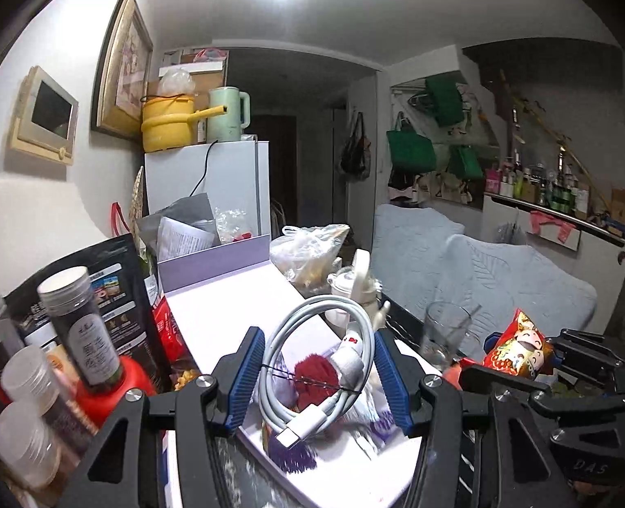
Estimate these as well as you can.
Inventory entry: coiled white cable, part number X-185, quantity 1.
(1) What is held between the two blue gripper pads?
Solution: A coiled white cable
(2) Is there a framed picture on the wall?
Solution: Yes, at the upper left
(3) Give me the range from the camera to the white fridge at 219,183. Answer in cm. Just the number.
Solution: 91.1
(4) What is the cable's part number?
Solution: X-185
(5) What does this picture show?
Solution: A robot gripper holds a coiled white cable over an open box in a cluttered home, with spice jars on the left and grey covered seats behind.
